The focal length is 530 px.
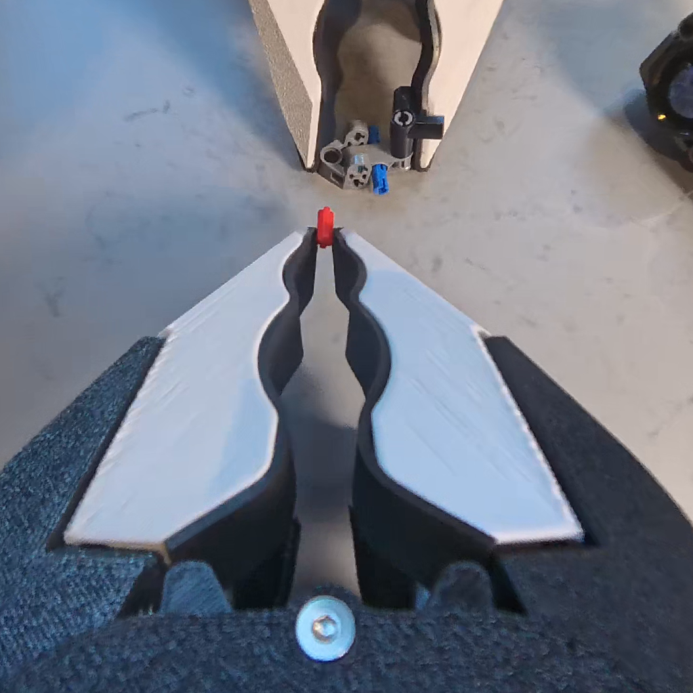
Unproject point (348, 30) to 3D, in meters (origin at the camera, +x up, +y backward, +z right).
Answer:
(0.120, -0.185, 0.001)

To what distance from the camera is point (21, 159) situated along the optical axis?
0.535ft

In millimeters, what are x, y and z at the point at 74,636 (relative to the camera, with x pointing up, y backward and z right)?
(-29, -58, -28)

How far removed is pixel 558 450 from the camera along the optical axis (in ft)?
0.254

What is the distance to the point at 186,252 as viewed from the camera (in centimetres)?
16.1

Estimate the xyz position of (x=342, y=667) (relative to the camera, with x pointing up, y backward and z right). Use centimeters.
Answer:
(-3.1, -5.6, 0.0)

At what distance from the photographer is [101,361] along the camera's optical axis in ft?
0.500

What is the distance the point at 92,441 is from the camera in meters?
0.076

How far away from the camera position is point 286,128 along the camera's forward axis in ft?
0.571

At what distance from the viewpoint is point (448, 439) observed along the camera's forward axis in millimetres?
79

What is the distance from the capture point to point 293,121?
15.6cm

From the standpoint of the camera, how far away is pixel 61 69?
0.172m
